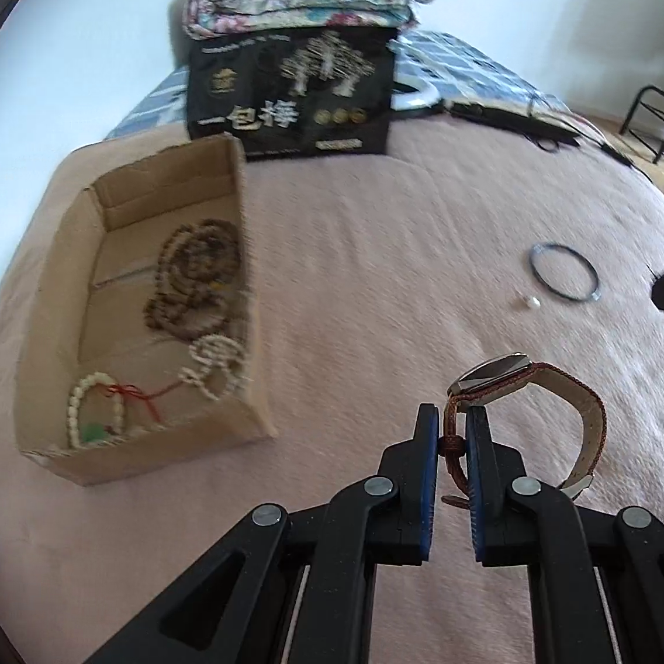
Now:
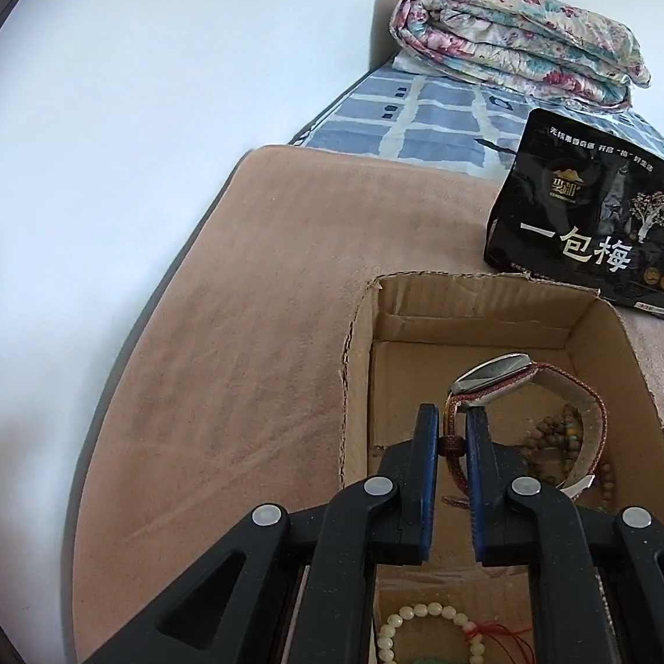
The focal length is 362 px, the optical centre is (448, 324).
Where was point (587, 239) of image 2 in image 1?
[250, 111]
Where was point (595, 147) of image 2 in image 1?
[238, 46]
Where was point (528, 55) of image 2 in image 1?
[307, 9]
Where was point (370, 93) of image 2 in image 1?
[167, 87]
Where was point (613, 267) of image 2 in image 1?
[283, 123]
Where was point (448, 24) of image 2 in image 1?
[231, 7]
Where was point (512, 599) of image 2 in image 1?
[151, 367]
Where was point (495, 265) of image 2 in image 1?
hidden
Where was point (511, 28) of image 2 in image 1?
out of view
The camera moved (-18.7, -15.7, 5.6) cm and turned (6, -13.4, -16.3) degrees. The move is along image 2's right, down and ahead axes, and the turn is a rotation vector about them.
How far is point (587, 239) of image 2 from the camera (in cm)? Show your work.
In image 1: (250, 111)
Lens distortion: too large to triangulate
Depth: about 29.1 cm
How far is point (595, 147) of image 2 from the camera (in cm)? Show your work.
In image 1: (238, 46)
Lens distortion: too large to triangulate
Depth: about 24.9 cm
